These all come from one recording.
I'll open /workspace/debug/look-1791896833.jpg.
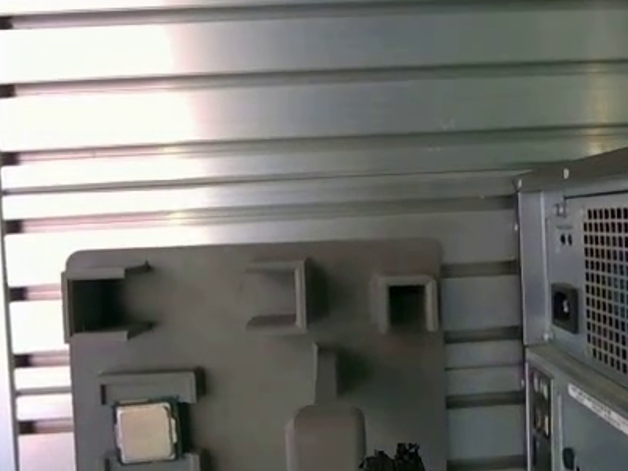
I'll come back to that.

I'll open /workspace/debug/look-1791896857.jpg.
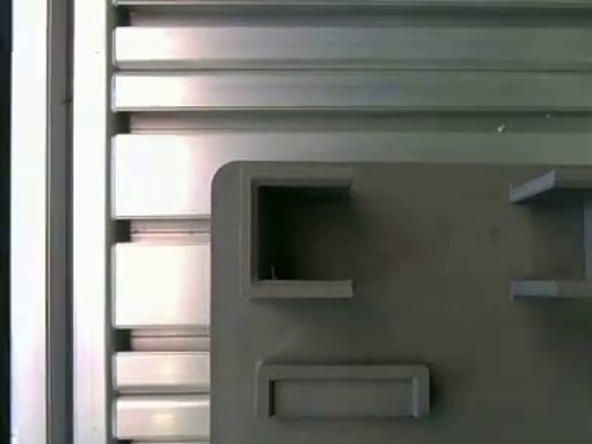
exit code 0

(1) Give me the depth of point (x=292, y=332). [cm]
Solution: About 21.6 cm.
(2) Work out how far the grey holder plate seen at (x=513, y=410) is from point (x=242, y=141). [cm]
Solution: About 13.8 cm.
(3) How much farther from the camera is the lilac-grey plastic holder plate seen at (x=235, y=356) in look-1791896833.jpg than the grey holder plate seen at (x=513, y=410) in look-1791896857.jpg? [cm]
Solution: 15.3 cm.
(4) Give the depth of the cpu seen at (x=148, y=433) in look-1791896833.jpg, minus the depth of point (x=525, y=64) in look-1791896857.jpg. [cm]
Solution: 12.3 cm.
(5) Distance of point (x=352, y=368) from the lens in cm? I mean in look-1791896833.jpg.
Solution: About 36.5 cm.
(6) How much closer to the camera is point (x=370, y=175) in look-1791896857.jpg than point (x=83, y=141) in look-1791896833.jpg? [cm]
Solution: 15.2 cm.
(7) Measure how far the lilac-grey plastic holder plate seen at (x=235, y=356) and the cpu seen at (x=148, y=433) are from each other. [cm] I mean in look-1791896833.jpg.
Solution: About 6.4 cm.
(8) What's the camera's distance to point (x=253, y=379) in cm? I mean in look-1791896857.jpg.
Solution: About 21.5 cm.
